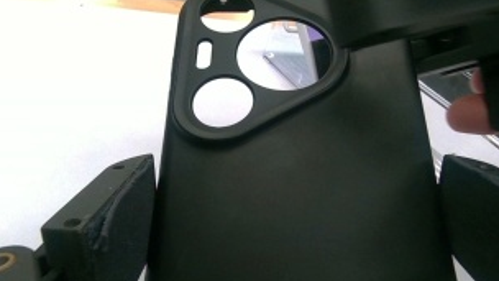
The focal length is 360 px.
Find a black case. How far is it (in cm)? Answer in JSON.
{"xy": [301, 275], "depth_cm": 7.9}
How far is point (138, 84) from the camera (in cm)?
27.8
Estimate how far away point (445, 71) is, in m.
0.15
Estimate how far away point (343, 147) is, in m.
0.09
